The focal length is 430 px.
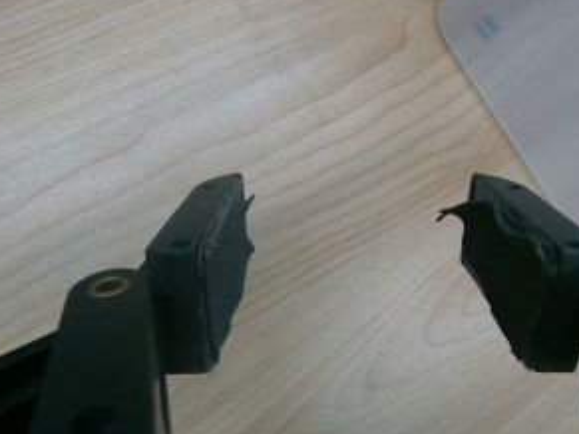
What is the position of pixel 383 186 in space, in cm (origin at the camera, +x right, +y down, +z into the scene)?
(4.1, -1.3, 18.3)

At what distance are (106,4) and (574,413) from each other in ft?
0.860

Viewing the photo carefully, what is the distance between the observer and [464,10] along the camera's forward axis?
0.207 m

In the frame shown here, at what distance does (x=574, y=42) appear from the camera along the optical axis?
212mm

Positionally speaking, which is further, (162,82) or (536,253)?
(162,82)

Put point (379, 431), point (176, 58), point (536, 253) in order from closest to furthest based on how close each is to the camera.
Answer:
point (536, 253) < point (379, 431) < point (176, 58)

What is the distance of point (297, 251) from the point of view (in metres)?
0.173

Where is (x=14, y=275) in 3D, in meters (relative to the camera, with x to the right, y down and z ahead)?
(-0.096, 0.021, 0.159)

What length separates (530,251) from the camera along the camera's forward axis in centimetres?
7.9

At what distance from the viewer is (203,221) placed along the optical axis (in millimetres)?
87

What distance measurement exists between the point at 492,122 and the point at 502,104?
11 millimetres

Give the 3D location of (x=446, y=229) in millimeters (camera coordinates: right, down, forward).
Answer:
(69, 6, 183)

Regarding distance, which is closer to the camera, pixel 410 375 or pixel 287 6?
pixel 410 375

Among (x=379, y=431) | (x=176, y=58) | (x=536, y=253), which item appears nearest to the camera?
(x=536, y=253)

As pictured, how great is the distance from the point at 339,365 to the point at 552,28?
20.0cm

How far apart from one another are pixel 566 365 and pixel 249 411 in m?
0.113

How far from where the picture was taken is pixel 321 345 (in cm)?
16.7

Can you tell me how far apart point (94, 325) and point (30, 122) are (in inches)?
5.33

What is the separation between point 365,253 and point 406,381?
53 mm

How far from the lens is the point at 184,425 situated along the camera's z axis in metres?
0.156

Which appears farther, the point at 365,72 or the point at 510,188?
the point at 365,72

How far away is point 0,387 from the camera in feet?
0.228

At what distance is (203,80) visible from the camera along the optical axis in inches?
7.20
